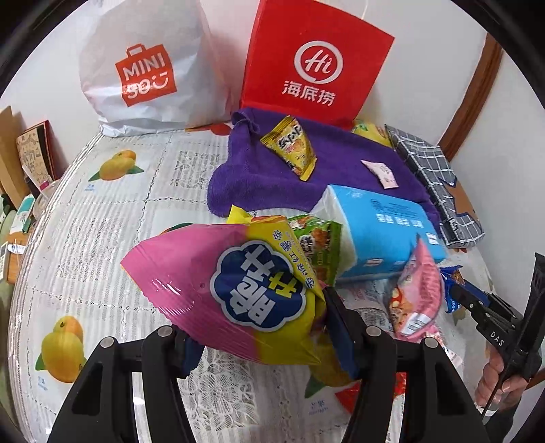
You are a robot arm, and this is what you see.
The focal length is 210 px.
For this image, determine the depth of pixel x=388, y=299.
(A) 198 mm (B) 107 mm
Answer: A
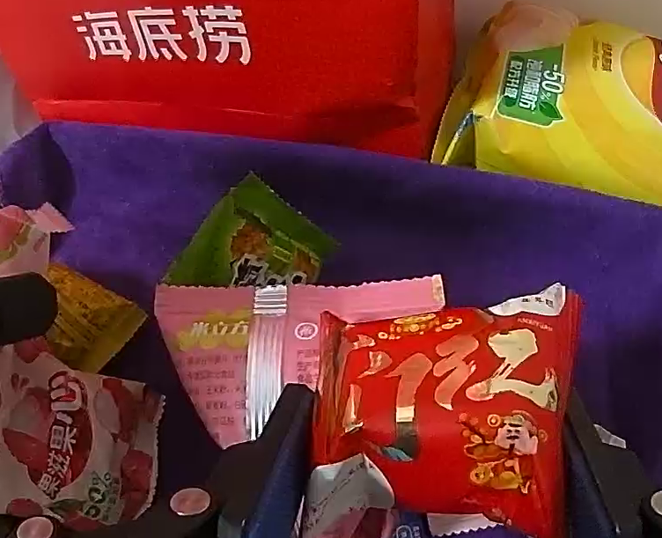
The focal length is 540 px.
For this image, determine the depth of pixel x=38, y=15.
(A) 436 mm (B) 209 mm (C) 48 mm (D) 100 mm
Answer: B
